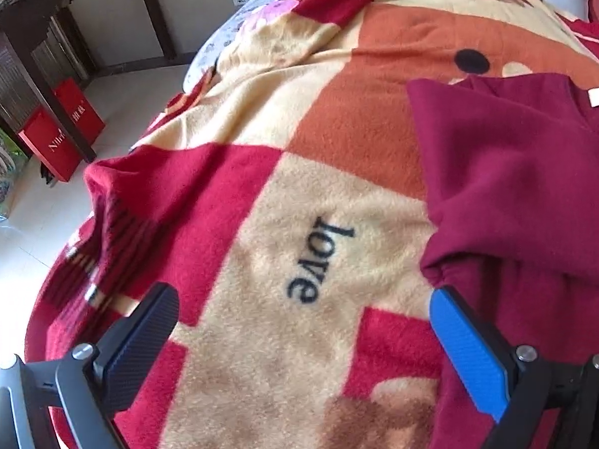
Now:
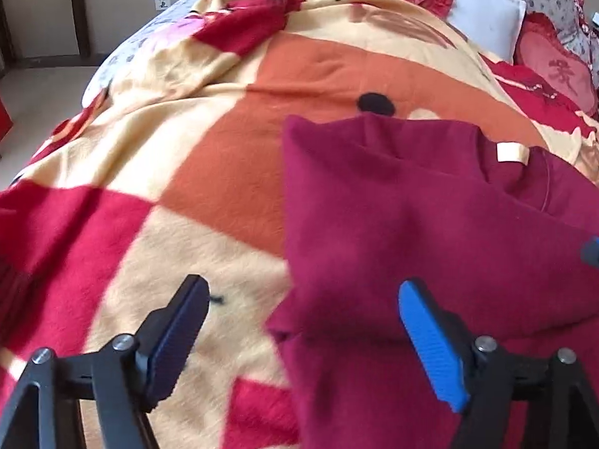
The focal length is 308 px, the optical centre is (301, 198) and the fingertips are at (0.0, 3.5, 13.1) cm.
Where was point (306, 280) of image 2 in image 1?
[451, 211]
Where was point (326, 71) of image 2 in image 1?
[421, 33]
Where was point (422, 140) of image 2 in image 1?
[523, 92]
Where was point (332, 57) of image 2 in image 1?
[424, 21]
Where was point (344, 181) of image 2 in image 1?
[470, 126]
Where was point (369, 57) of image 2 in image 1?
[457, 18]
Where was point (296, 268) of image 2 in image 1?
[438, 200]
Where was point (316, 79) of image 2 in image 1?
[413, 40]
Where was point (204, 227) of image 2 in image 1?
[332, 168]
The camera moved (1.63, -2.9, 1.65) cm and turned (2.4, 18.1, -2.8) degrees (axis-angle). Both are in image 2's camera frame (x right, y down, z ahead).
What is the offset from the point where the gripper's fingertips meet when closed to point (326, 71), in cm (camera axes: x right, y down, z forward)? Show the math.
In image 1: (421, 33)
Lens distortion: too large to triangulate
Estimated depth ≈ 26.9 cm
Right of the camera ≈ 2.3 cm
Down from the camera ≈ -11.9 cm
From the fingertips = (right, down, depth) - fingertips = (2.3, -11.9, 26.9) - (0.0, 3.5, 13.1) = (2.3, -15.4, 13.8) cm
If I closed now, would that point be between the fingertips? no
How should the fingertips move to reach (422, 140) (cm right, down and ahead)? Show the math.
In image 1: (523, 92)
Lens distortion: too large to triangulate
Estimated depth ≈ 24.7 cm
Right of the camera ≈ 10.3 cm
Down from the camera ≈ -5.0 cm
From the fingertips = (right, down, depth) - fingertips = (10.3, -5.0, 24.7) - (0.0, 3.5, 13.1) = (10.3, -8.5, 11.6) cm
If I closed now, would that point be between the fingertips? no
